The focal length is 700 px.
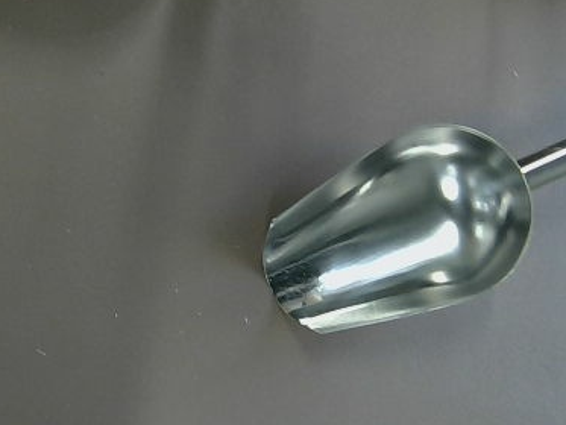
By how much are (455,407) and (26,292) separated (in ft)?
0.844

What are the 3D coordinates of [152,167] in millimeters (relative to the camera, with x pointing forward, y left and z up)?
(414, 78, 27)

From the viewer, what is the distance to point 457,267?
39.9cm

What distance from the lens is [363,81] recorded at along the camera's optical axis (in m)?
0.439

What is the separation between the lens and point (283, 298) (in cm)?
40.4

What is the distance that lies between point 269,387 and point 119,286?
105 millimetres

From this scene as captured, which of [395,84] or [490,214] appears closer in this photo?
[490,214]

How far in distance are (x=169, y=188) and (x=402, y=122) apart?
148mm

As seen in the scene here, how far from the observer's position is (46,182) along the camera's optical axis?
1.327 feet

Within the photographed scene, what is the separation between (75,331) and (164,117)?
0.449 feet

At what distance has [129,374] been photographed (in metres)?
0.392

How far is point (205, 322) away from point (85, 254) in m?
0.080

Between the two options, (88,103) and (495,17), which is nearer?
(88,103)

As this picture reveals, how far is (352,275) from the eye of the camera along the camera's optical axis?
396 mm

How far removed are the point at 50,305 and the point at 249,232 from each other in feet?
0.403

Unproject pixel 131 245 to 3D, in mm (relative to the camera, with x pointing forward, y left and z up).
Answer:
(404, 89, -19)

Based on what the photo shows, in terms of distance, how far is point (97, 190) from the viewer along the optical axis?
40.7 centimetres

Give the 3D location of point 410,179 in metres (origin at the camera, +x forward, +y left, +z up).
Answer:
(0.398, -0.070, 0.018)

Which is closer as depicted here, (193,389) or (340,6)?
(193,389)

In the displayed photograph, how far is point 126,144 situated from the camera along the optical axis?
0.414 m

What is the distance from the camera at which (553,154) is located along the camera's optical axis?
39.7 centimetres
